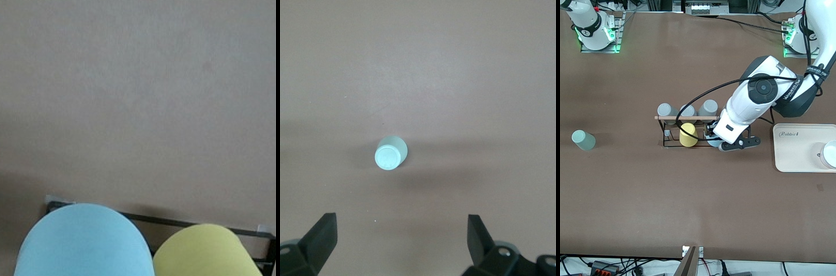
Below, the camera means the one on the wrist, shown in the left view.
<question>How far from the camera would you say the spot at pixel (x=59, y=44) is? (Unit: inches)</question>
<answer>13 inches</answer>
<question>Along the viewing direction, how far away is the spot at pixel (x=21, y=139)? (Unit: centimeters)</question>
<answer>34 centimeters</answer>
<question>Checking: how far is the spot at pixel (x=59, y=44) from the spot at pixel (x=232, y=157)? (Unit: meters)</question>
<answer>0.19 meters</answer>
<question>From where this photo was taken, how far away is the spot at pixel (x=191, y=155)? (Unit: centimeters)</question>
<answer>38 centimeters</answer>
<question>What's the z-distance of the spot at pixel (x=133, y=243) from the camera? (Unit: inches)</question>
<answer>7 inches</answer>
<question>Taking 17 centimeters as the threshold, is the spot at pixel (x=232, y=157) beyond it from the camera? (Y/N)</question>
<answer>Y</answer>
